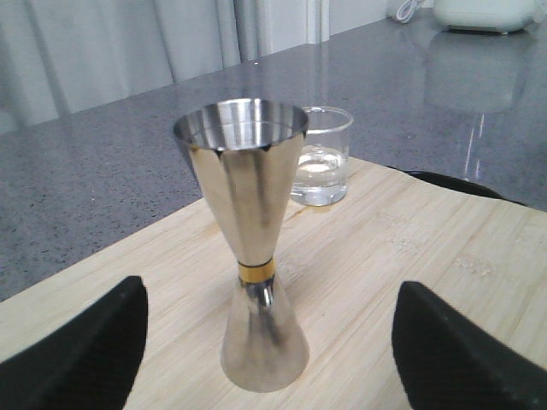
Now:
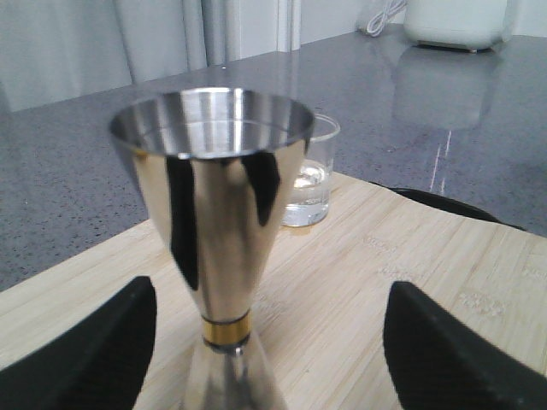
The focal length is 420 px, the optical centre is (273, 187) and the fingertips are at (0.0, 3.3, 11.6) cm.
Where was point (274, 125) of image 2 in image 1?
[282, 124]
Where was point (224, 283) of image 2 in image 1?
[252, 238]
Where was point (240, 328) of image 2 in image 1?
[265, 271]
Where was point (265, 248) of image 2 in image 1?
[279, 212]
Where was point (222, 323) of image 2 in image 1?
[252, 266]
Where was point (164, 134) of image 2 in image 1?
[207, 133]
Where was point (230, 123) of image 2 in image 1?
[252, 124]
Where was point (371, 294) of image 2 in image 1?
[379, 258]
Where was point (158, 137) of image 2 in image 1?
[204, 135]
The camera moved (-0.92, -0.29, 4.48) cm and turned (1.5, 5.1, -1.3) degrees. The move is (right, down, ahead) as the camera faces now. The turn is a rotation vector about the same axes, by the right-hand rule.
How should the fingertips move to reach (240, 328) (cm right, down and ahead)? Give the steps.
In image 1: (265, 271)
Lens distortion: small
With the camera's turn undone = (265, 271) rotated by (-1.5, -5.1, 1.3) degrees = (225, 282)
Disparity in y = 282 - 328 = -46 px
Pixels from centre = 282 - 187 = 95 px
Depth = (focal length × move down - pixels from centre × move ahead) / disparity = (420 × (-0.29) - 95 × 4.48) / (-46) = (-121.8 - 425.6) / (-46) = -547.4 / (-46) = 11.9 cm
Right of the camera = (x - centre x) × depth / focal length = (240 - 273) × 11.9 / 420 = -0.9 cm
Down from the camera = (y - centre y) × depth / focal length = (328 - 187) × 11.9 / 420 = 4.0 cm
Offset = (right, down, depth) - fingertips = (-0.9, 4.0, 11.9) - (0.0, 3.3, 11.6) = (-0.9, 0.7, 0.3) cm
Between the fingers? yes
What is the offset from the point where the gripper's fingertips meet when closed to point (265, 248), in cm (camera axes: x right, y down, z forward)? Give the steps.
In image 1: (279, 212)
Lens distortion: small
With the camera's turn undone = (279, 212) rotated by (-1.5, -5.1, 1.3) degrees = (241, 223)
Disparity in y = 223 - 248 = -25 px
Pixels from centre = 223 - 187 = 36 px
Depth = (focal length × move down - pixels from centre × move ahead) / disparity = (420 × (-0.29) - 36 × 4.48) / (-25) = (-121.8 - 161.28) / (-25) = -283.08 / (-25) = 11.3 cm
Right of the camera = (x - centre x) × depth / focal length = (265 - 273) × 11.3 / 420 = -0.2 cm
Down from the camera = (y - centre y) × depth / focal length = (248 - 187) × 11.3 / 420 = 1.6 cm
Offset = (right, down, depth) - fingertips = (-0.2, 1.6, 11.3) - (0.0, 3.3, 11.6) = (-0.2, -1.7, -0.3) cm
Between the fingers? maybe
